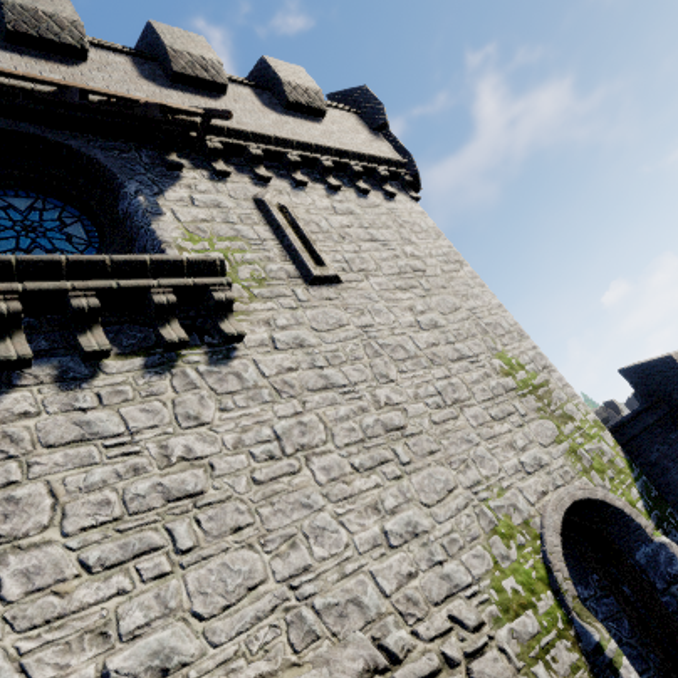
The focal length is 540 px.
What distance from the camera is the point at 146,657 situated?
534cm

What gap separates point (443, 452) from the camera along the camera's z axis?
29.0 ft

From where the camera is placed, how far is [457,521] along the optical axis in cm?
797

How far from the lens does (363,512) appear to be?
24.3 ft

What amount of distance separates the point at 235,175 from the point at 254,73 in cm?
514

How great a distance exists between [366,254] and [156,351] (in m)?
5.68

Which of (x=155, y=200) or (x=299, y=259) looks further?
(x=299, y=259)

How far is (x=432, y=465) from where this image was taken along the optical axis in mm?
8528

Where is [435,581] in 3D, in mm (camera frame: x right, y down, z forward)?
(1324, 3250, 7125)

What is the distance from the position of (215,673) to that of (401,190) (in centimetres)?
1280

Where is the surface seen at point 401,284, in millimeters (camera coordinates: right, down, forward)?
(1452, -1219, 11853)

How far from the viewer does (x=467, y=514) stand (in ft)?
26.7

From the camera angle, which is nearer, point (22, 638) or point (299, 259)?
point (22, 638)

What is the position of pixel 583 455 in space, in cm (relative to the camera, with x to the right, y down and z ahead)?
(503, 239, 1049)

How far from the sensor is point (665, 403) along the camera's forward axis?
1166cm

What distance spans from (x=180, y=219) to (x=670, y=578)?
11.1 m

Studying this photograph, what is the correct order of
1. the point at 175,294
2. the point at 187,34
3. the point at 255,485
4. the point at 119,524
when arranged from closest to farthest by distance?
the point at 119,524 < the point at 255,485 < the point at 175,294 < the point at 187,34

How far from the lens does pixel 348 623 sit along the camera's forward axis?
6.29 m

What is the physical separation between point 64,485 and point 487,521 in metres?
5.77

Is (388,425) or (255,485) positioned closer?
(255,485)

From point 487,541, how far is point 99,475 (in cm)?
537

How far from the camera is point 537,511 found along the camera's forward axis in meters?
8.85

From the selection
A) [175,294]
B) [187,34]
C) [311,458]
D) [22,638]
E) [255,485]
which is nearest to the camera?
[22,638]
